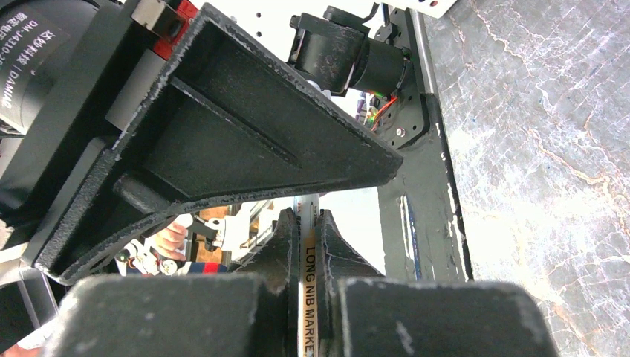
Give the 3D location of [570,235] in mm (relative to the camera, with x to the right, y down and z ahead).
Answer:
(171, 37, 212)

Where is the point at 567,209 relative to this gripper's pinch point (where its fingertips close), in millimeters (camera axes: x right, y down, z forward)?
(174, 3, 66)

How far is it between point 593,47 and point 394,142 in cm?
20.4

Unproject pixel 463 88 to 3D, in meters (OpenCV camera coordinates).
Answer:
(0.148, -0.090, 0.315)

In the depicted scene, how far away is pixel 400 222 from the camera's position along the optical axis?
14.58 inches

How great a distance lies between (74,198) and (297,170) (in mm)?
71

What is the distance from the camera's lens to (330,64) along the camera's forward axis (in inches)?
13.33

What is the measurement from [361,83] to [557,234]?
0.810 feet

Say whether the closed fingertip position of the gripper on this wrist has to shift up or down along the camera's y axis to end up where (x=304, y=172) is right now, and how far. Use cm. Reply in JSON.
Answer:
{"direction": "up", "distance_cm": 1.9}

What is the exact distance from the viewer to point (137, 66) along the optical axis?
0.336ft

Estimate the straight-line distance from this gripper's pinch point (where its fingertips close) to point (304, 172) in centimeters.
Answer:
4.2

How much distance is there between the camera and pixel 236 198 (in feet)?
0.35

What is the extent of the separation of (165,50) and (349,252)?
0.09m

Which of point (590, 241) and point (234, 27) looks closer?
point (234, 27)

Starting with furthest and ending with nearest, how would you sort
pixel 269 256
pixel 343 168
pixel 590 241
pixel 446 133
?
1. pixel 446 133
2. pixel 590 241
3. pixel 343 168
4. pixel 269 256

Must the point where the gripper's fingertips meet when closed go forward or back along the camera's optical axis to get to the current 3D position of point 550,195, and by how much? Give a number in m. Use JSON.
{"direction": "forward", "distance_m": 0.078}

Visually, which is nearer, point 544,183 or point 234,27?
point 234,27

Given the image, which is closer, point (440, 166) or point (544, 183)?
point (544, 183)

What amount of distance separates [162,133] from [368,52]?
0.31 metres

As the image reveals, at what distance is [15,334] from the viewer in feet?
0.42

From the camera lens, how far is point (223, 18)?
0.09m

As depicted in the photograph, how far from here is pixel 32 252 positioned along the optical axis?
0.332 feet

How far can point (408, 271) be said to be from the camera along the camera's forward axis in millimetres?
345

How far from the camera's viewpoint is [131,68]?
0.334 feet

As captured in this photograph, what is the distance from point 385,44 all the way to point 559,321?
0.31 m

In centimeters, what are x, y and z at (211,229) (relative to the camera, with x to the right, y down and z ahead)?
(-30.8, 15.0, 96.8)

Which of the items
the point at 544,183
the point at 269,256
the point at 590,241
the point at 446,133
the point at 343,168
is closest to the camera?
the point at 269,256
